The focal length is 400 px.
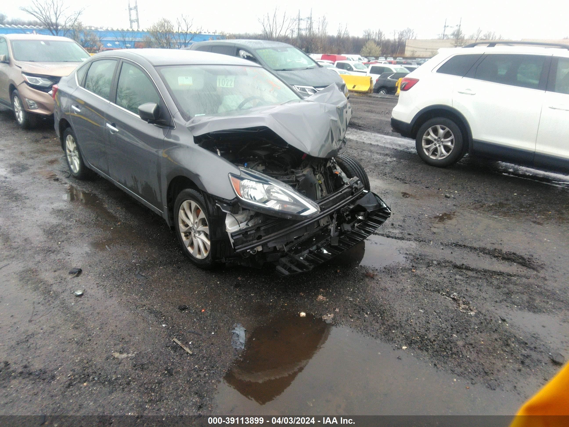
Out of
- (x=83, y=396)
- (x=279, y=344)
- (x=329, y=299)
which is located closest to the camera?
(x=83, y=396)

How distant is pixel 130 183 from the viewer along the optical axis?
170 inches

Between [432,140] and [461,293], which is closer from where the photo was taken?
[461,293]

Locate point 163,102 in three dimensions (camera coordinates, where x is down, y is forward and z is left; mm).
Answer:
(-1047, 3762, 1140)

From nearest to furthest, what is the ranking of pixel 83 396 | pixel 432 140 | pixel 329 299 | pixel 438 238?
pixel 83 396 < pixel 329 299 < pixel 438 238 < pixel 432 140

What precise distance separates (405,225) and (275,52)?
21.9ft

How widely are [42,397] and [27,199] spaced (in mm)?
3720

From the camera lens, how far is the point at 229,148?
11.3 feet

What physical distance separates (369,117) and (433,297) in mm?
9327

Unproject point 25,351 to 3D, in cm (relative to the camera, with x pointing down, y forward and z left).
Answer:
(92, 266, 173)

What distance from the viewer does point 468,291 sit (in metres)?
3.41

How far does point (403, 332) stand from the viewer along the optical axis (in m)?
2.90

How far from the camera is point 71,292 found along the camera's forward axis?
3311 mm

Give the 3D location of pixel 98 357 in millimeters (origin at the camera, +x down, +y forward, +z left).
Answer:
(942, 2625, 1225)

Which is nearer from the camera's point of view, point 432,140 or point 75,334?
point 75,334

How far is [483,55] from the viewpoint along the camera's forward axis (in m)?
6.33

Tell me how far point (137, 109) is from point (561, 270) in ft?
14.4

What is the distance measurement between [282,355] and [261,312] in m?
0.49

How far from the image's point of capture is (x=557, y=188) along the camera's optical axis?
5973mm

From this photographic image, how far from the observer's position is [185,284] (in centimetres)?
345

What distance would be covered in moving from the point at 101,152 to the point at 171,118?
1565 millimetres

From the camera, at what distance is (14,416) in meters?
2.19

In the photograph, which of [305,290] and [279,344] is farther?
[305,290]
